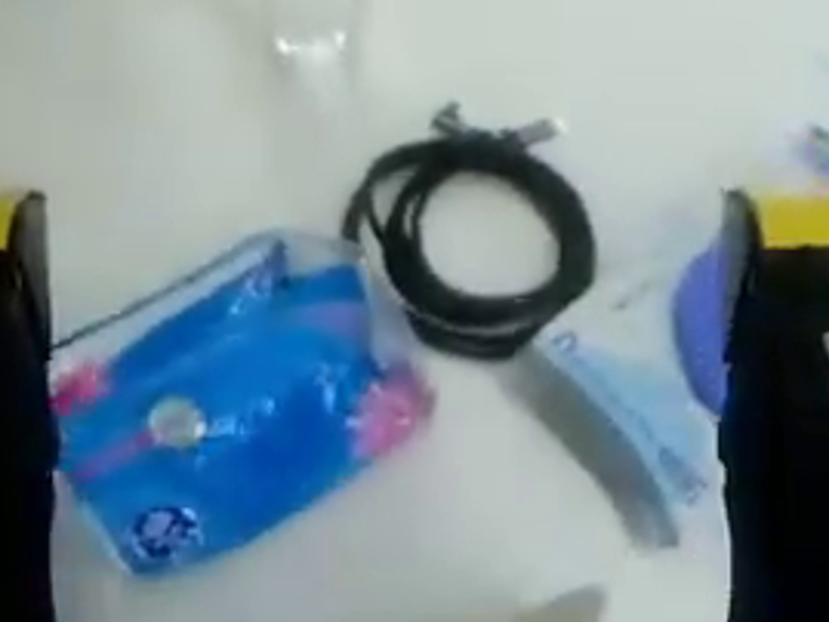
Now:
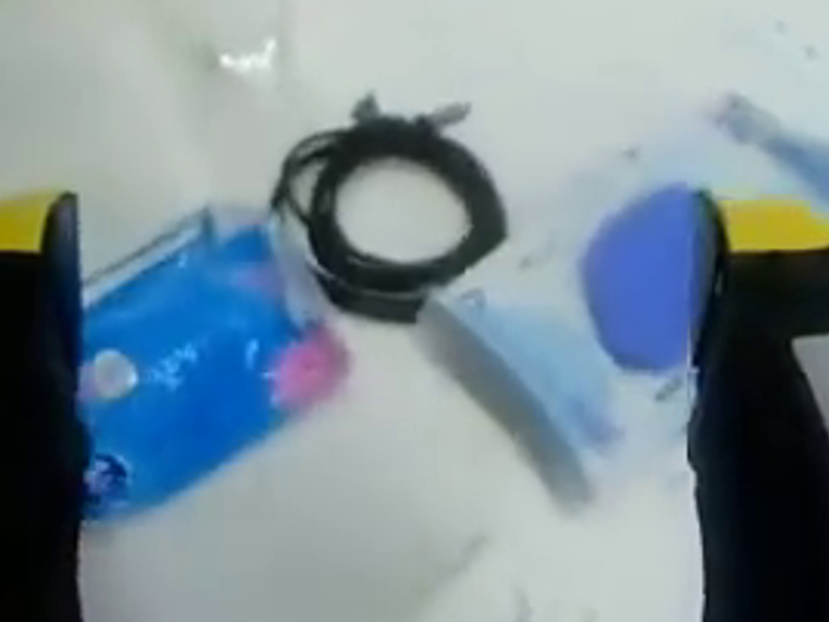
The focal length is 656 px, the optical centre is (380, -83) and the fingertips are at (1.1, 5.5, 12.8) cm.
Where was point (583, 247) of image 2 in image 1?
[675, 289]
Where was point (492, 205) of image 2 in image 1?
[583, 236]
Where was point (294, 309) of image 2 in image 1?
[378, 347]
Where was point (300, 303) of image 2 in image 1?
[386, 341]
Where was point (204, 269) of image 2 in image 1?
[276, 298]
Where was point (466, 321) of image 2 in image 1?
[560, 366]
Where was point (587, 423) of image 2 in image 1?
[678, 475]
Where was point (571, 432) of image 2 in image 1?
[664, 485]
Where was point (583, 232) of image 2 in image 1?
[675, 272]
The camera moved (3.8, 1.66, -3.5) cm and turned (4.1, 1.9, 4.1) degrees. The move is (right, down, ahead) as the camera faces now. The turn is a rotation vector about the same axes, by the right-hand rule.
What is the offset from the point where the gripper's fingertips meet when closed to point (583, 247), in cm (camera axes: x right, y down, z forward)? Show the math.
Match in image 1: (675, 289)
Lens distortion: too large to triangulate
Estimated depth ≈ 24.9 cm
Right of the camera ≈ 8.8 cm
Down from the camera ≈ 14.4 cm
From the fingertips = (right, down, depth) - fingertips = (8.8, 14.4, 24.9) - (1.1, 5.5, 12.8) = (7.7, 8.9, 12.1) cm
Between the fingers? no
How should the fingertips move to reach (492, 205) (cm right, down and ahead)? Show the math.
Match in image 1: (583, 236)
Lens distortion: too large to triangulate
Estimated depth ≈ 27.3 cm
Right of the camera ≈ 5.0 cm
Down from the camera ≈ 13.0 cm
From the fingertips = (right, down, depth) - fingertips = (5.0, 13.0, 27.3) - (1.1, 5.5, 12.8) = (3.9, 7.5, 14.5) cm
Between the fingers? no
